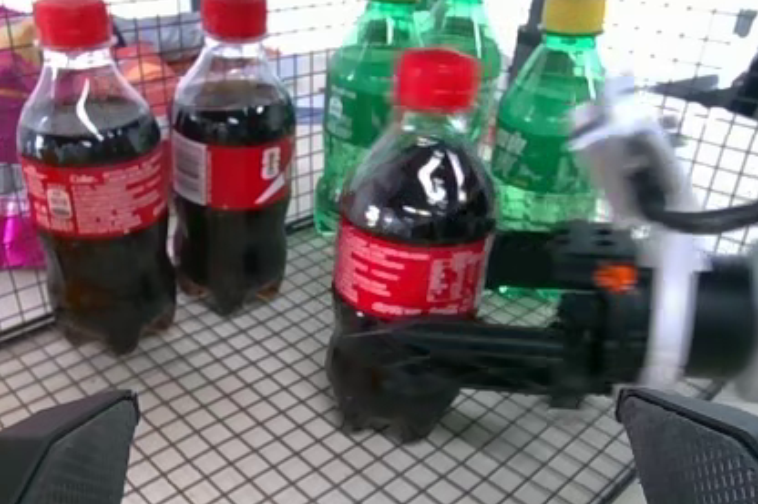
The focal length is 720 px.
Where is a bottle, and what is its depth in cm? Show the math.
Pixel: (409, 257)
Opposite edges: (377, 424), (450, 51)
Size in the image = sqrt((450 - 377)^2 + (424 - 51)^2) = 380 px
Physical size ≈ 14.7 cm
Distance = focal length * physical size / size in the image = 720 * 14.7 / 380 = 27.9 cm
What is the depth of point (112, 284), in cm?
32.3
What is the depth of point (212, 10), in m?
0.311
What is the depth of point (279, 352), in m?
0.359
